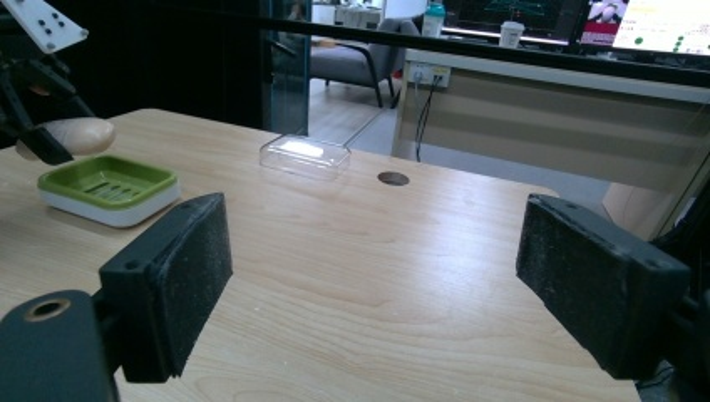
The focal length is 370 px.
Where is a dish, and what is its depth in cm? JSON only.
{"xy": [109, 185], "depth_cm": 44.9}
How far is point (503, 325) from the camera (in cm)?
30.8
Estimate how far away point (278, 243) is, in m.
0.384
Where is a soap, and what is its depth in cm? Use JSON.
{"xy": [79, 134], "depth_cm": 36.4}
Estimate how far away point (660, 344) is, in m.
0.071
